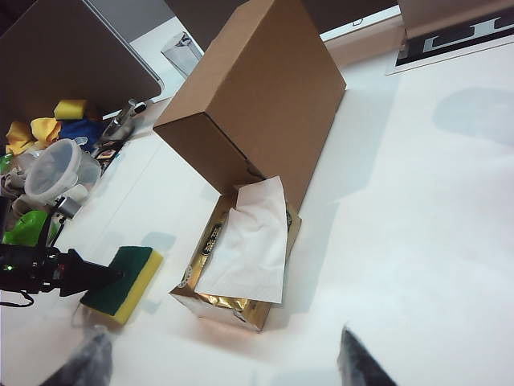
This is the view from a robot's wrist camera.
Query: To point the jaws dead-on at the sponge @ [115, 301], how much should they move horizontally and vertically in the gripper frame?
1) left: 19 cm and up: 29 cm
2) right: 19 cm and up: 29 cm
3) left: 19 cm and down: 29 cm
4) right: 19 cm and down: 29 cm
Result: 3)
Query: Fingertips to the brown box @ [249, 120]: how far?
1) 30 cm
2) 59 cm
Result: 1)
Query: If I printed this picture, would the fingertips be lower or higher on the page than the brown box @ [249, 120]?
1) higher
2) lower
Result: 2)
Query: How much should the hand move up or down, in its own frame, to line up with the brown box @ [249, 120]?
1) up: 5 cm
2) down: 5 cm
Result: 2)
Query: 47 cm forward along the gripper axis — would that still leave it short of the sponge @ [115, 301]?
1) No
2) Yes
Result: 1)
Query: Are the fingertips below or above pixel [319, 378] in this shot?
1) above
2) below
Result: 1)
